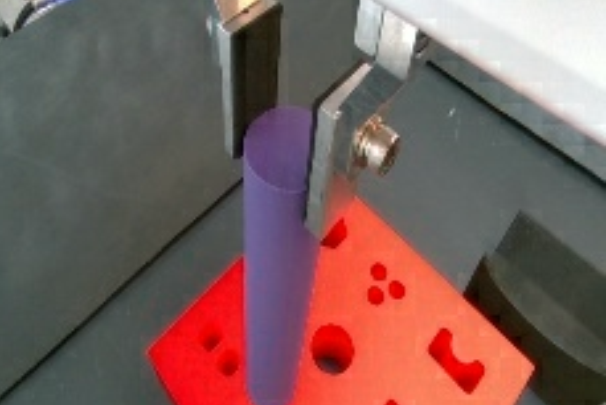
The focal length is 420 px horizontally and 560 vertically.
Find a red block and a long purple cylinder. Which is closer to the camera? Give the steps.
Red block: at (406, 387), depth ≈ 33.2 cm
Long purple cylinder: at (279, 250), depth ≈ 16.5 cm
Compare the depths: 16.5 < 33.2
Closer: long purple cylinder
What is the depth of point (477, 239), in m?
0.452
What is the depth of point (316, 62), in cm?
54.8
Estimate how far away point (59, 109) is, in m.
0.399
